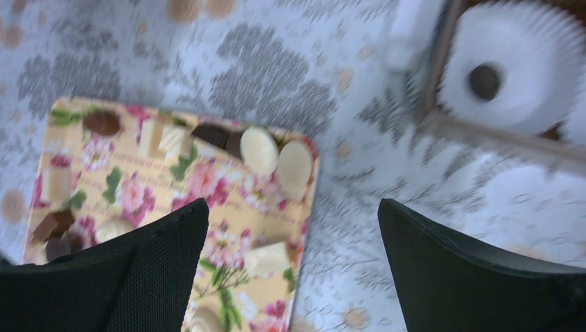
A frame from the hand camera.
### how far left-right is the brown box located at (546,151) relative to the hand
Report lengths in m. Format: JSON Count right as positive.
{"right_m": 0.14}

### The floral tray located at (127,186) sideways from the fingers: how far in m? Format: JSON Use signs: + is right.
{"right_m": -0.17}

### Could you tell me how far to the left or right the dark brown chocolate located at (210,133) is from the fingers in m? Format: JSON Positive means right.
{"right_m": -0.07}

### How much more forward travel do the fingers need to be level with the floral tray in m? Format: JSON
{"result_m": 0.09}

